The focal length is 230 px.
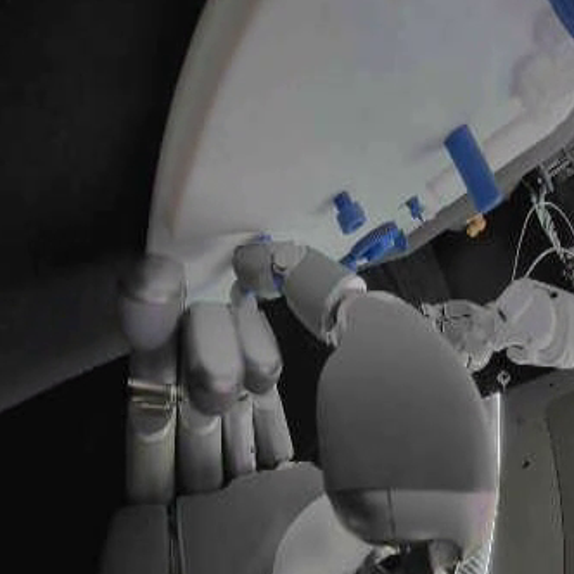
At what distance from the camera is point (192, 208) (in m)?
0.070

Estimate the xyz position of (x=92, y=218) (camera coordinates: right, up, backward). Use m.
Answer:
(-0.078, 0.025, -0.075)

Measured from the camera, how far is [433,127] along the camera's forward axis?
0.093m

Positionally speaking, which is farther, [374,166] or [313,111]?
[374,166]

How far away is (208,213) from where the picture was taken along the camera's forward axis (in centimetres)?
7.8

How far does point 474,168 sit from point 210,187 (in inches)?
5.02

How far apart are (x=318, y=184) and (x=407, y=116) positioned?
0.044 metres

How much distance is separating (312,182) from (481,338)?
39.6cm

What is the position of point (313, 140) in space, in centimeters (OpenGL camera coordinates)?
(0.8, 3.9, -7.2)

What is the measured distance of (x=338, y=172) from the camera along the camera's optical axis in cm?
9.9

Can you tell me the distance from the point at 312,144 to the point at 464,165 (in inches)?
3.59

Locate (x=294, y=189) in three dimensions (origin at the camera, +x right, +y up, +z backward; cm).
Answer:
(0.3, 3.3, -9.5)

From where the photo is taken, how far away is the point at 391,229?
9.84 inches

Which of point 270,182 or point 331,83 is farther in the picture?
point 270,182

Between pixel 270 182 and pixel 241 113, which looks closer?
pixel 241 113

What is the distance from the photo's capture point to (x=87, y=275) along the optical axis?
0.312ft

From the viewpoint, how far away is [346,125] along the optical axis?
72mm

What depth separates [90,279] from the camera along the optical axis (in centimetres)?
9.9

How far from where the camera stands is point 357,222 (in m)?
0.113

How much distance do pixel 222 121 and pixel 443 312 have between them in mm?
467
